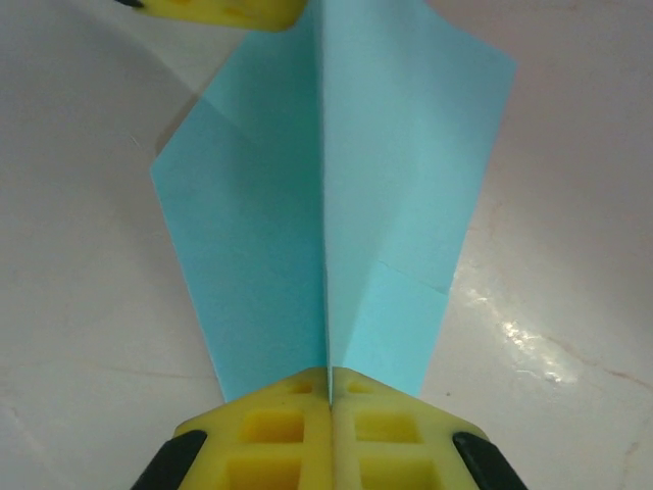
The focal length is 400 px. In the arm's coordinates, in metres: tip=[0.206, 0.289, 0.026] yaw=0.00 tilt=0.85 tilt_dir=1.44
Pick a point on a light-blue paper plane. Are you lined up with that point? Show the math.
Light-blue paper plane: pixel (337, 205)
Going straight down, the gripper lands at: (321, 390)
Error right in the picture ≈ 0.004 m
Error up in the picture ≈ 0.055 m
Picture right, in the arm's axes = (cos(yaw), sin(yaw)) = (cos(0.00), sin(0.00)) = (1.000, 0.000)
Picture up, in the arm's axes = (-sin(yaw), cos(yaw)) = (0.000, 1.000)
Move = error right × picture right + error up × picture up = 0.004 × (1.000, 0.000) + 0.055 × (0.000, 1.000) = (0.004, 0.055) m
Goal = tip + move = (0.206, 0.289) + (0.004, 0.055) = (0.210, 0.344) m
Length of the move = √(0.004² + 0.055²) = 0.055 m
Lined up (within 0.02 m)? 0.055 ≥ 0.02, so no
